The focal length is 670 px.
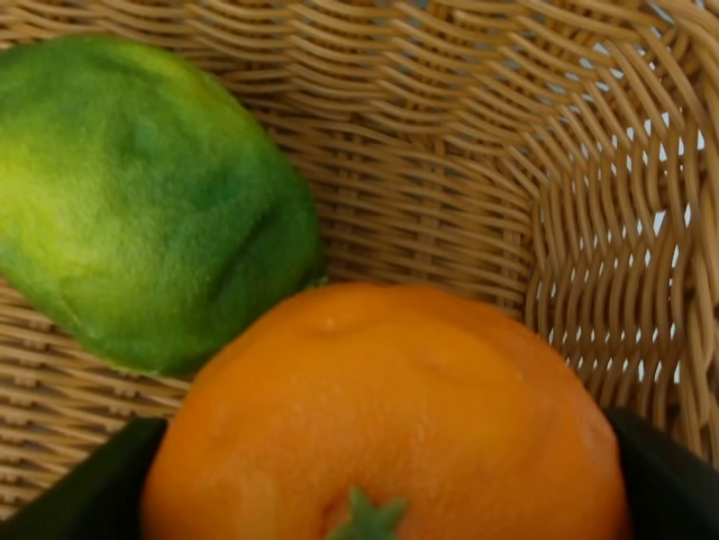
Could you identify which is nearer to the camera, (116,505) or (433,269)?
(116,505)

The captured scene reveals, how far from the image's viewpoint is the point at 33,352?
196mm

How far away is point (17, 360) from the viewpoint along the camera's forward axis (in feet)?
0.64

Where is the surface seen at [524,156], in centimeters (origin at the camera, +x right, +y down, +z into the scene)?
(5.2, -3.7, 21.3)

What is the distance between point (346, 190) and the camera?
0.21 metres

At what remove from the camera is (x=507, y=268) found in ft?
0.71

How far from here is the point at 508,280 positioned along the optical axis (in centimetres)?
21.5

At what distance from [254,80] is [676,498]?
0.15 metres

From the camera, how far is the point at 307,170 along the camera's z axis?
0.684 ft

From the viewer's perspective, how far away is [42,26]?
7.53 inches

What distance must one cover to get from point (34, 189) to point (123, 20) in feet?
0.25

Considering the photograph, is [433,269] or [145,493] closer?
[145,493]

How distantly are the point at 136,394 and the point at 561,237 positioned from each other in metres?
0.14

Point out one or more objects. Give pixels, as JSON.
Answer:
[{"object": "green fruit", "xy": [136, 203]}, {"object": "tan basket", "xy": [449, 147]}, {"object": "orange", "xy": [382, 417]}]

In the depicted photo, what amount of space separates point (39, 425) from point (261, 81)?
118mm

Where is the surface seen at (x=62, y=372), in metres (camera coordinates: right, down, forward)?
(-0.085, 0.028, 0.197)

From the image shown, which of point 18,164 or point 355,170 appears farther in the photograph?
point 355,170

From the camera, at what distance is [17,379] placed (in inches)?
7.66
